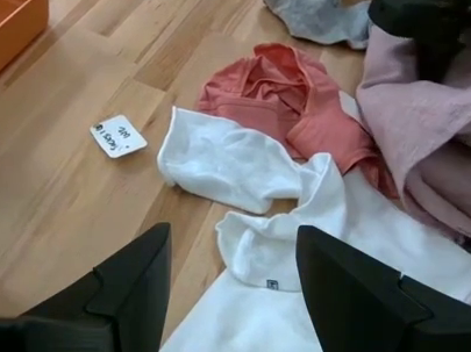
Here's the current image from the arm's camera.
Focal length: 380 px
How wide do my fingers need to spread to hold the paper tag at [120, 141], in centimeters? Just the number.
3.5
In this picture, how far from the camera is the pink cloth at [464, 123], in centimeters? Just the number.
28.5
What distance is the paper tag at [120, 141] from the camera at, in centimeters? Just the number.
34.2
